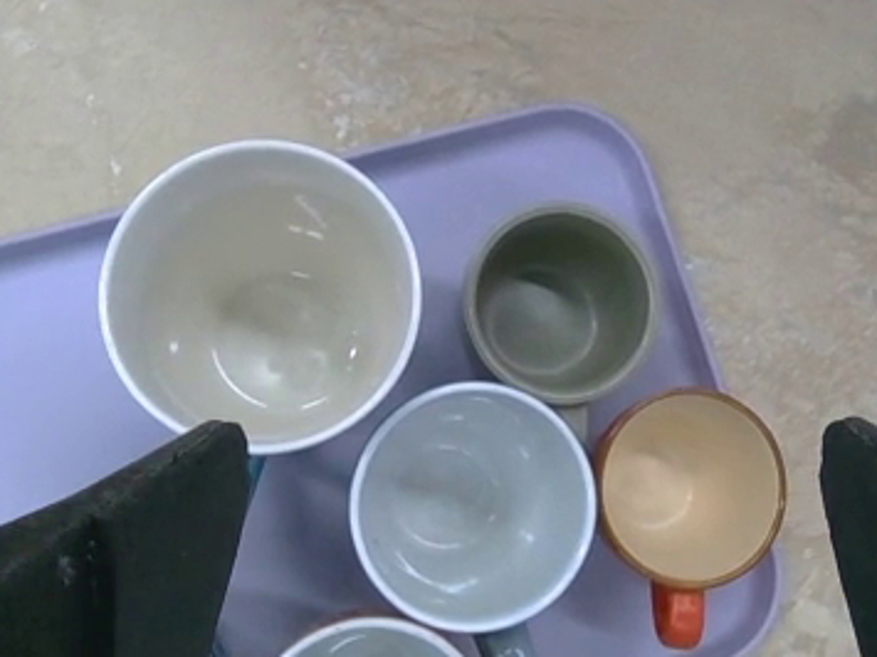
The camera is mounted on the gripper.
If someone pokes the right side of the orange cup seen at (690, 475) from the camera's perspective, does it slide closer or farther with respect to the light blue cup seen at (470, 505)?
closer
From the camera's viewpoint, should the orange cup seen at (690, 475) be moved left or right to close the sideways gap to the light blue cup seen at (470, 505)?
left
